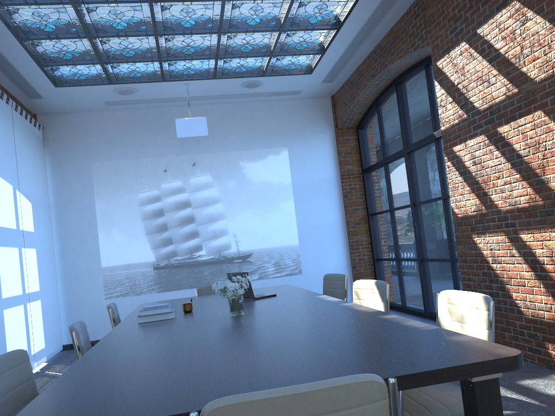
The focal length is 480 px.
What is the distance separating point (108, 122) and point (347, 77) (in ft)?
13.7

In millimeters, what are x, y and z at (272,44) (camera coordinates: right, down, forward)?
(-69, -2462, 6456)

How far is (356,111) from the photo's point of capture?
8.41 meters

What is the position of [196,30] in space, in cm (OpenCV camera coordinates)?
(-98, -238, 582)

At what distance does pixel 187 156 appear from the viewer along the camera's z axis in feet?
28.0

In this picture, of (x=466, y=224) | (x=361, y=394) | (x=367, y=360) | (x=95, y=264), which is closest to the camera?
(x=361, y=394)

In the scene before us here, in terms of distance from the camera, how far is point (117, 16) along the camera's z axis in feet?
17.3

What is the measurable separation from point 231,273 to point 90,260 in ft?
14.0

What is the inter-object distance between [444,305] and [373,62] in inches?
201

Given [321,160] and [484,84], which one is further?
[321,160]

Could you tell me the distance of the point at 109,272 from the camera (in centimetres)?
819

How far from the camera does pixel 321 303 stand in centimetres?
382

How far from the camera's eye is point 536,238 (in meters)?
4.06

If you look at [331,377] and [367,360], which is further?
[367,360]

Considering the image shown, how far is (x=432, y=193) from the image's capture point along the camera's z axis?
667cm

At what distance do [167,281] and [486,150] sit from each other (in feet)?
18.6

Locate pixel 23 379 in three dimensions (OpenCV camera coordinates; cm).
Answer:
(-128, 77, 243)

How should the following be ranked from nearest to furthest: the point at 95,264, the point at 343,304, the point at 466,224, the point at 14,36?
the point at 343,304 < the point at 466,224 < the point at 14,36 < the point at 95,264

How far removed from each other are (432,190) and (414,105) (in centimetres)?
127

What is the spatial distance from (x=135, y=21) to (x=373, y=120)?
14.6ft

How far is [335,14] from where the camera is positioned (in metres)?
5.82

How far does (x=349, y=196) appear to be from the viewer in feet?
29.2

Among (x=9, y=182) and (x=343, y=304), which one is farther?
(x=9, y=182)
